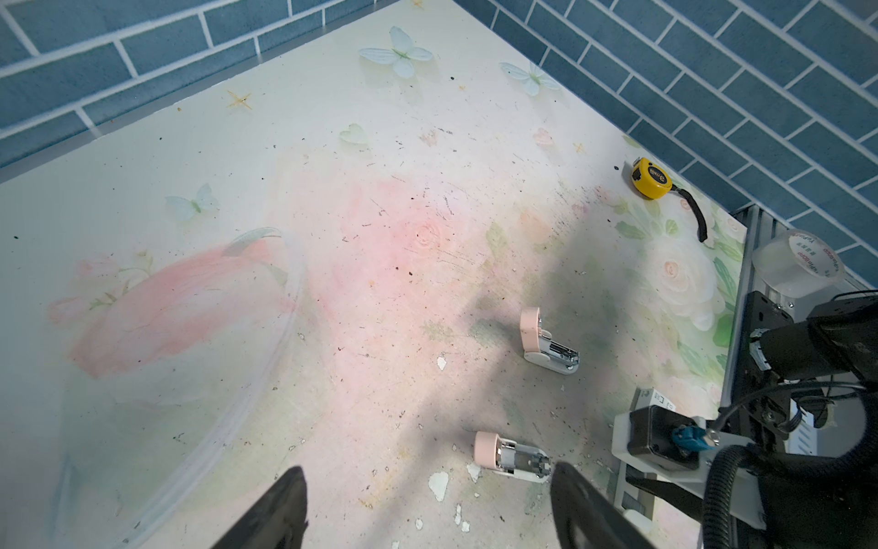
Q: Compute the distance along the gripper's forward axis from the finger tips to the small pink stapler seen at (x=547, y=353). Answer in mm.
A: 201 mm
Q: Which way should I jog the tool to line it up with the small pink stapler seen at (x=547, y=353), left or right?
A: Right
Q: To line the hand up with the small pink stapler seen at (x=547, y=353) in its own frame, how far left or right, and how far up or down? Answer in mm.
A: Right by 129 mm and down by 104 mm
